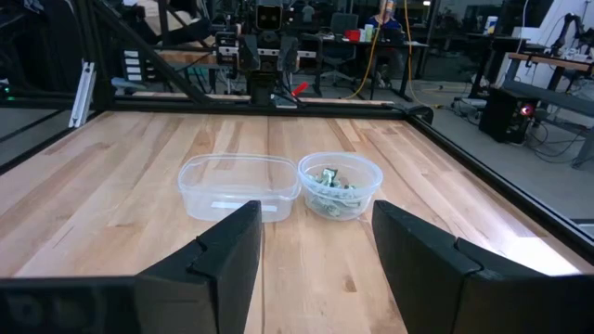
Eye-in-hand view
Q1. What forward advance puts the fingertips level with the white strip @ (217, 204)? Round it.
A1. 0.22 meters.

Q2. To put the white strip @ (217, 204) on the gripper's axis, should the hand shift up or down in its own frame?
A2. It's down.

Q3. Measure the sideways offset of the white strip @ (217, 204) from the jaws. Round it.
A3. Best guess: 0.10 meters to the left.

